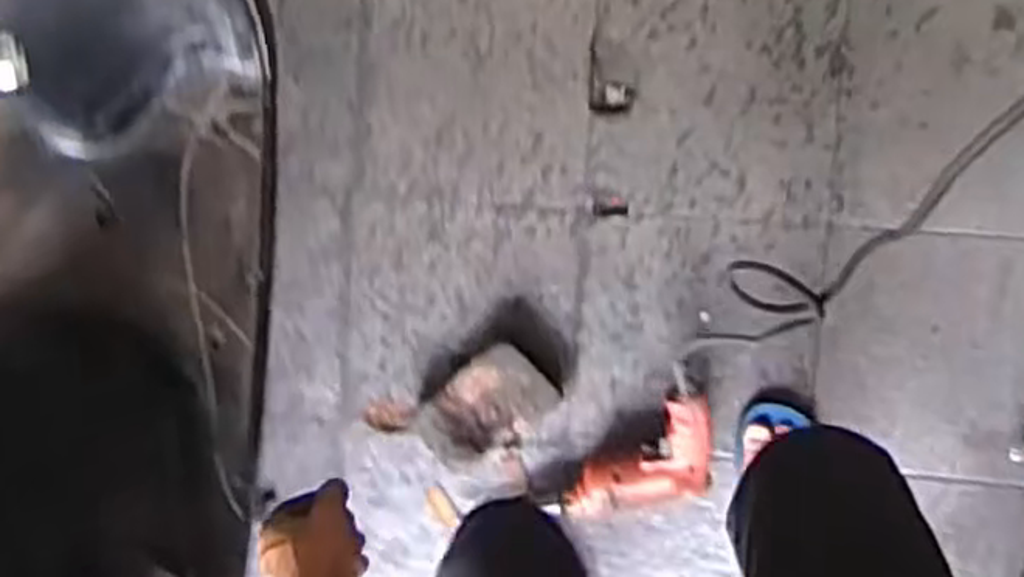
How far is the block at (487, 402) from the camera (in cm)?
140.3
